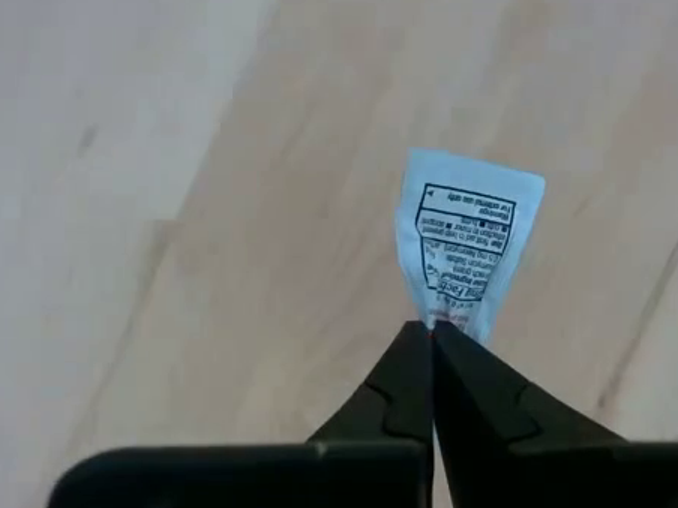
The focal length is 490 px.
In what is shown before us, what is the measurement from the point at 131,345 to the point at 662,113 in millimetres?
219

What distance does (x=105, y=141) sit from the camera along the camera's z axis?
169 millimetres

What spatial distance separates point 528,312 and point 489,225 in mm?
81

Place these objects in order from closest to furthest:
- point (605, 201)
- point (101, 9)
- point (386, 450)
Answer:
1. point (386, 450)
2. point (101, 9)
3. point (605, 201)

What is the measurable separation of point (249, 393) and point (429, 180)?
0.109 m

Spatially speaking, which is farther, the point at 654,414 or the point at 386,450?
the point at 654,414

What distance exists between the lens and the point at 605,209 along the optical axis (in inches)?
7.20

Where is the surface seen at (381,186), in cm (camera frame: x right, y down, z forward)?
(1.6, -2.5, 17.6)

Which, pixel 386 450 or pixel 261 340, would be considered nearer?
pixel 386 450

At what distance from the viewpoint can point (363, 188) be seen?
0.578 feet

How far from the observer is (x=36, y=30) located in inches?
6.38

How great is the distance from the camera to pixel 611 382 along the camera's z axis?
7.68 inches

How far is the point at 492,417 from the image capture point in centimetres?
6.2

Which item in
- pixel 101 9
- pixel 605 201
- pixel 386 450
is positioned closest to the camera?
pixel 386 450

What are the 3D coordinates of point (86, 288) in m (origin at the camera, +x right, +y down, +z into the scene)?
(-0.087, 0.012, 0.176)

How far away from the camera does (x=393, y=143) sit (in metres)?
0.174

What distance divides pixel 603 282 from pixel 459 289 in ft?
0.339

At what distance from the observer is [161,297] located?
17.8 cm

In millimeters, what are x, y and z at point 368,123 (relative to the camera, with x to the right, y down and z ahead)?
(11, -46, 173)

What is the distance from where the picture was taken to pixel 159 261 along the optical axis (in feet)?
0.577

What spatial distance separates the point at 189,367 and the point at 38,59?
11.4cm

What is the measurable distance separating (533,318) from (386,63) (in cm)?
11.2

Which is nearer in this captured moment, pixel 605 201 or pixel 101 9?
pixel 101 9
